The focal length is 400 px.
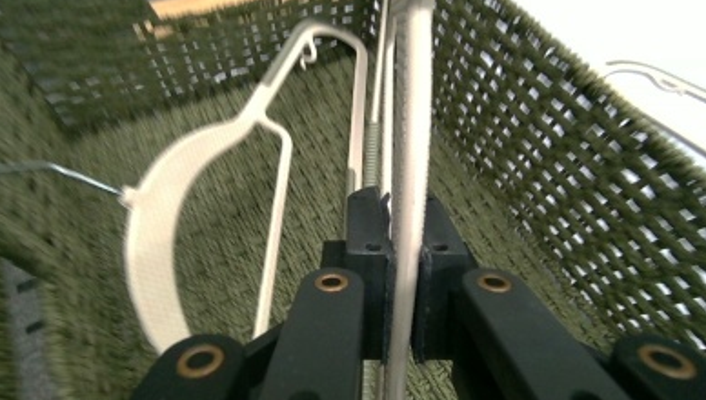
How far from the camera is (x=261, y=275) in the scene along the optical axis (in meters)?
0.239

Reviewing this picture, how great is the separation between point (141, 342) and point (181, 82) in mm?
180

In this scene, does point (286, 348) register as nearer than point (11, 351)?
Yes

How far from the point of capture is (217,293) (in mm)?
231

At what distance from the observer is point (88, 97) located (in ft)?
0.863

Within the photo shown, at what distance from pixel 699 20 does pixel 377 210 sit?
0.545m

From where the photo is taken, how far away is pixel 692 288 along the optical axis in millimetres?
184

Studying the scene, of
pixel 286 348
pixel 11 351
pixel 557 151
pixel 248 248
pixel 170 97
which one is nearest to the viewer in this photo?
pixel 286 348

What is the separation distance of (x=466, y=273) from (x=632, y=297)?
0.639 ft

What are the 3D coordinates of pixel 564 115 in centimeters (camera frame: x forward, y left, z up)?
(20.6, -11.1, 4.4)

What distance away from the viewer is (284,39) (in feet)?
0.998

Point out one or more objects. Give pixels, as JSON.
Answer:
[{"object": "broad curved shoulder", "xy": [159, 233]}]

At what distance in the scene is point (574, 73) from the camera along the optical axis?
19.2cm

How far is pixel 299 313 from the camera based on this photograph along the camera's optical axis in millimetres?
65

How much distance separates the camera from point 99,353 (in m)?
0.180

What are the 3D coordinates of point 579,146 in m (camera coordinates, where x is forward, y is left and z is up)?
(0.206, -0.118, 0.028)

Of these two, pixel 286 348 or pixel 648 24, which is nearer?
pixel 286 348

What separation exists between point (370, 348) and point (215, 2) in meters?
0.260
